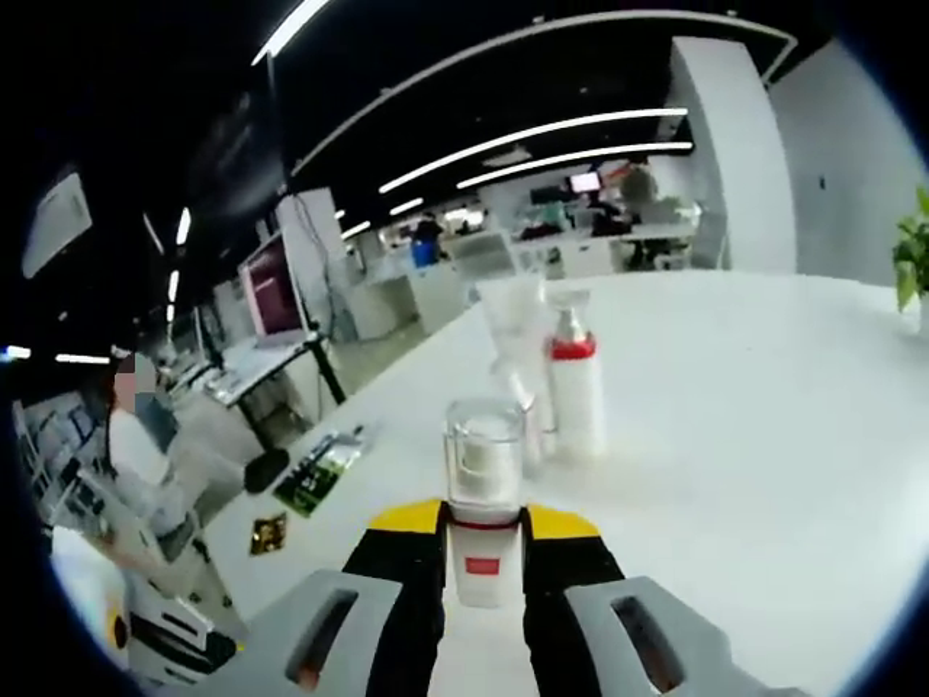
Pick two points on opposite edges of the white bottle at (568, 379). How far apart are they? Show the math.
Actual span ~ 4.5 cm
Edges: (549, 381), (601, 376)
Apparent span = sqrt((601 - 549)**2 + (381 - 376)**2) = 52 px
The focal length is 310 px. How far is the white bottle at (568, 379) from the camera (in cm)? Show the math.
Depth = focal length * actual span / apparent span = 310 * 4.5 / 52 = 26.8 cm
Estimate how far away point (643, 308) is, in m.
0.603
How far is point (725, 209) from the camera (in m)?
1.636
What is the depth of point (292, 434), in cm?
174.1
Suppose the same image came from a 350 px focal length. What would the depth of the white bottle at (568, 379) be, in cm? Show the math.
Depth = focal length * actual span / apparent span = 350 * 4.5 / 52 = 30.3 cm
